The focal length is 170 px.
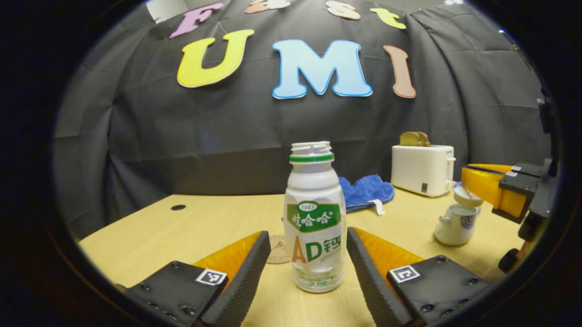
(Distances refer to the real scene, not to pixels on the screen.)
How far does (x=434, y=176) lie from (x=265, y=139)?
57.0cm

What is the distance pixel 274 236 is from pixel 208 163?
415 millimetres

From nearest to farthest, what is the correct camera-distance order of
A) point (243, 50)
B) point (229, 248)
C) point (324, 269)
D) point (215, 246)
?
point (229, 248), point (324, 269), point (215, 246), point (243, 50)

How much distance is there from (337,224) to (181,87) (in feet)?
2.503

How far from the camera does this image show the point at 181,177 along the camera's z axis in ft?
2.003

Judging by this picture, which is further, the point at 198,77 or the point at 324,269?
the point at 198,77

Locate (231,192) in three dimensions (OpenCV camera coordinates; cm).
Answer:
(-23.0, 12.7, 62.4)

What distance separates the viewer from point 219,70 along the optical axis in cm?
52.8

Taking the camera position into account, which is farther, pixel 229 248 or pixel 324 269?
pixel 324 269

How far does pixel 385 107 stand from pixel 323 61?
32.1cm

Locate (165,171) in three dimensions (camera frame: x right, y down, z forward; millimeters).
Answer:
(-553, 45, 600)

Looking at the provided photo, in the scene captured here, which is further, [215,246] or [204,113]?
[204,113]

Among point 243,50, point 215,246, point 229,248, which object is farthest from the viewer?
point 243,50

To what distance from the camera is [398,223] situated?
0.311 meters

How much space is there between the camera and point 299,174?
14.5 centimetres

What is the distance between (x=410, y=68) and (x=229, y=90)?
83.6 centimetres

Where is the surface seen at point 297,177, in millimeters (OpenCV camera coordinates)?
(6, 14, 145)

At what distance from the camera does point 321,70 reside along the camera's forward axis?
52.0 centimetres

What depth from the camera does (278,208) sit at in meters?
0.507

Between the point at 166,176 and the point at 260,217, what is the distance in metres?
0.504

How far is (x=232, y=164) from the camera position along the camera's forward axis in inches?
23.47

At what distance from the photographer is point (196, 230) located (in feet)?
1.232

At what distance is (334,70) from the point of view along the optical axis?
1.726ft
